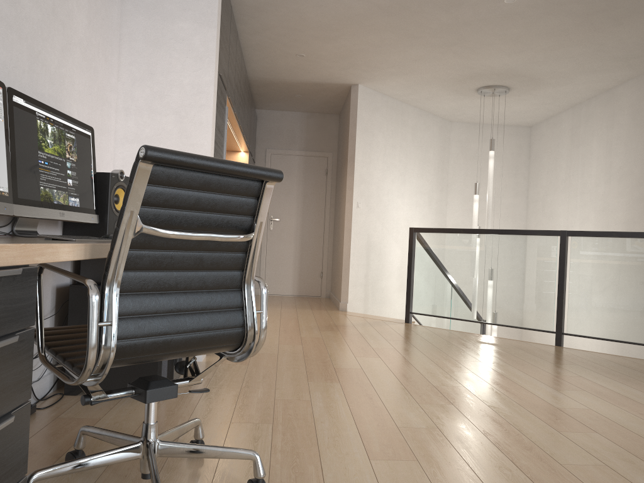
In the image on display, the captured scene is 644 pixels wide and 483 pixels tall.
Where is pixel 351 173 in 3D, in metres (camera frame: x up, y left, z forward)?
(0.81, -0.35, 6.64)

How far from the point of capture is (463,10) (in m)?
4.45

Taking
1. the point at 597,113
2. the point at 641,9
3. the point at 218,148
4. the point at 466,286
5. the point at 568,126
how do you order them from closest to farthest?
1. the point at 218,148
2. the point at 641,9
3. the point at 466,286
4. the point at 597,113
5. the point at 568,126

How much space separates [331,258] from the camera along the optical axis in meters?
8.19

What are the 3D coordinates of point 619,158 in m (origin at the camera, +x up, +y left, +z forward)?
(0.91, -3.25, 6.09)

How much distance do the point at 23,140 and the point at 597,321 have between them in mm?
4381

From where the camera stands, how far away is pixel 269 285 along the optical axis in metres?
8.13

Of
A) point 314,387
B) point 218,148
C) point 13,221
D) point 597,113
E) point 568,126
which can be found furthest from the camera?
point 568,126

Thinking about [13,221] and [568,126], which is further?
[568,126]

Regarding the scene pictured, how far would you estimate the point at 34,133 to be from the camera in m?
2.14

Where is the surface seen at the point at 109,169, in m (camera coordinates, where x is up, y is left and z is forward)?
(0.44, 1.31, 3.44)

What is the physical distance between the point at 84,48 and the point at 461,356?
3183mm

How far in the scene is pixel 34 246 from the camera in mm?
1136

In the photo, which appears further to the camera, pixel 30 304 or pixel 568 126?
pixel 568 126

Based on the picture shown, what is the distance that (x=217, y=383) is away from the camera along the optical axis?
300 centimetres

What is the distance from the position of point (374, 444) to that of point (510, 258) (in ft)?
11.1

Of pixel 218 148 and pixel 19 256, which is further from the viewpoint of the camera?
pixel 218 148

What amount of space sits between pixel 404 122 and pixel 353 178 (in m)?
1.32

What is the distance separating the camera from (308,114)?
817 centimetres

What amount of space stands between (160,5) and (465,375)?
302 cm

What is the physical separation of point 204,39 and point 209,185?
236 centimetres

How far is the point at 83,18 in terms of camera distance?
114 inches

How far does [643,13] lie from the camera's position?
4349mm
